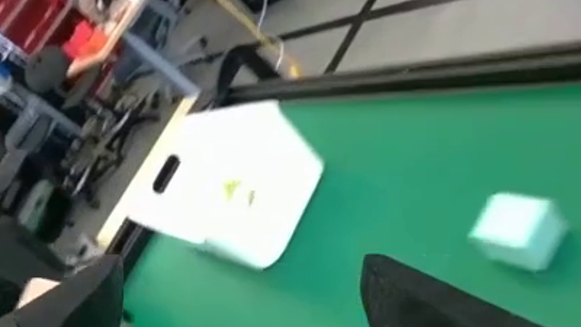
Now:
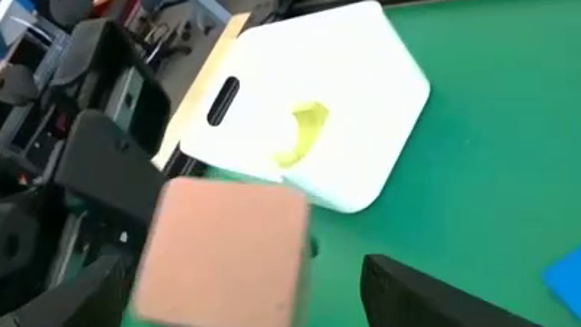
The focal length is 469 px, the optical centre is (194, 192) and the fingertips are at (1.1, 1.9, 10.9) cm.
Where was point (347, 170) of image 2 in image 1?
[258, 231]
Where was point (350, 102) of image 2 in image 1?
[262, 178]
